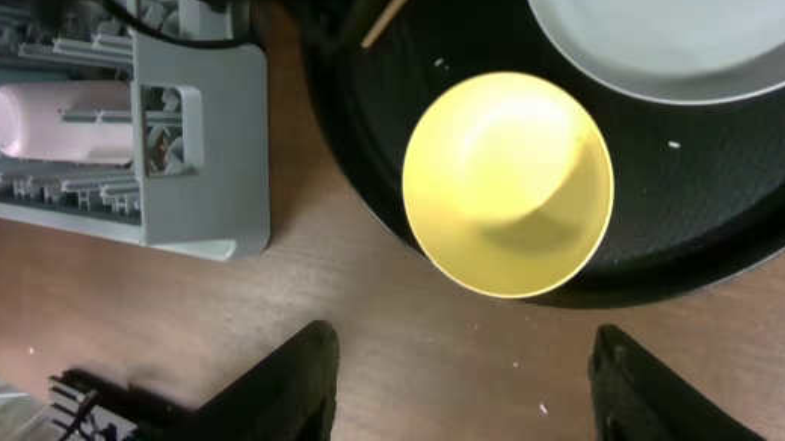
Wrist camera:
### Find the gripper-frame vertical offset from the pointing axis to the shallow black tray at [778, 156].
down by 2.6 centimeters

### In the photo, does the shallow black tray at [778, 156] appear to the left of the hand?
no

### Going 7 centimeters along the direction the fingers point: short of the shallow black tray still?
yes

